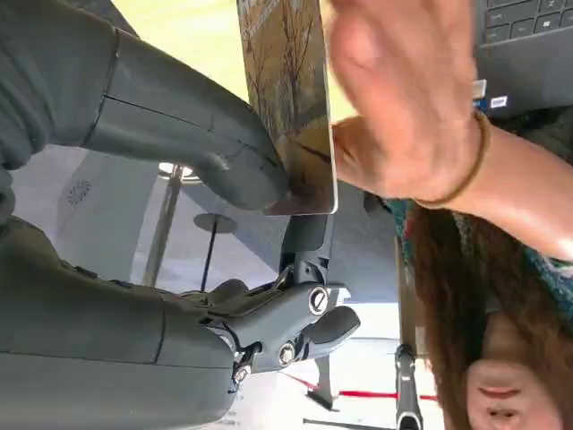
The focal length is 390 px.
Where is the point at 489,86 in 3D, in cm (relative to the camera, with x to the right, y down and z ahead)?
(20.5, -13.0, 39.3)

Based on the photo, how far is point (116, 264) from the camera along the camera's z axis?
1.24m

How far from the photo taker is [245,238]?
2.76m

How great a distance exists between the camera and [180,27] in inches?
14.78

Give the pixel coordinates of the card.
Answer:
(289, 98)

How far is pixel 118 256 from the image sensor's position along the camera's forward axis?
1249 mm

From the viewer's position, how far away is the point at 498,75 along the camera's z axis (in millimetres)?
380

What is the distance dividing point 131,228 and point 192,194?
3.235ft

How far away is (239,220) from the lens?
2529mm

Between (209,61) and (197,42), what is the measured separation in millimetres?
24

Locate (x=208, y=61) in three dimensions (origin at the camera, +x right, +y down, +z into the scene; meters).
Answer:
(-0.083, -0.163, 0.409)

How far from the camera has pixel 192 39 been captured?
0.39m

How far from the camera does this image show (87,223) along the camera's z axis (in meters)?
1.17
